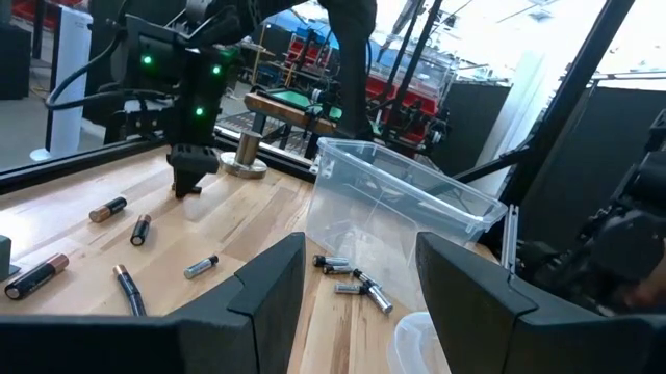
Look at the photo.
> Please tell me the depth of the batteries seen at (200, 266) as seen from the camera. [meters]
0.366 meters
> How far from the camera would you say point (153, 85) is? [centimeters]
40.4 centimeters
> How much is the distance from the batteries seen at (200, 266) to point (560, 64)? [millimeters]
4447 millimeters
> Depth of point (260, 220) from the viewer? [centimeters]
52.4 centimeters
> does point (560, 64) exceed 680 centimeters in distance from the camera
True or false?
false
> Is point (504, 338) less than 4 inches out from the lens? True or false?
true
